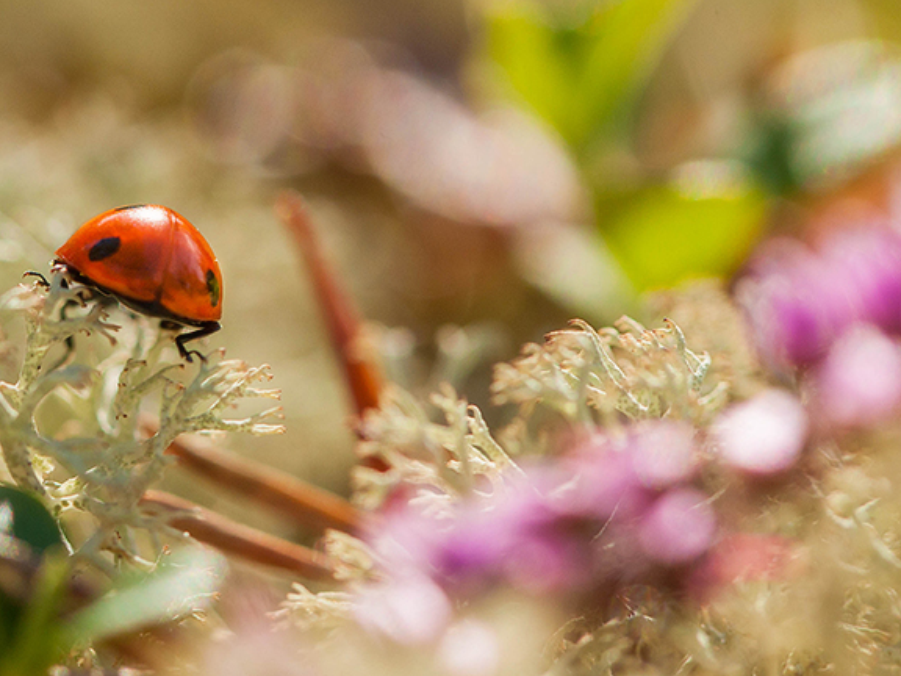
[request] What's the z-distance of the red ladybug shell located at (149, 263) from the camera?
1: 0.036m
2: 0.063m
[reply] 2: 0.063m
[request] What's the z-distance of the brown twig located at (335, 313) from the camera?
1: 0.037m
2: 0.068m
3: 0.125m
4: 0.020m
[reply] 2: 0.068m
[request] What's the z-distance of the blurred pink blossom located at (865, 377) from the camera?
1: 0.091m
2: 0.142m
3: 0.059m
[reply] 3: 0.059m
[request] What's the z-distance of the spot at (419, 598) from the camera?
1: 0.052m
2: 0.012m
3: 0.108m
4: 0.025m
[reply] 1: 0.052m
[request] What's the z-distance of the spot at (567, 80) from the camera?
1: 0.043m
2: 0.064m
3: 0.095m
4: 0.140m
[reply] 3: 0.095m
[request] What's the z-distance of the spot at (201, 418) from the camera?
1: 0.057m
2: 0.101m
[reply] 1: 0.057m
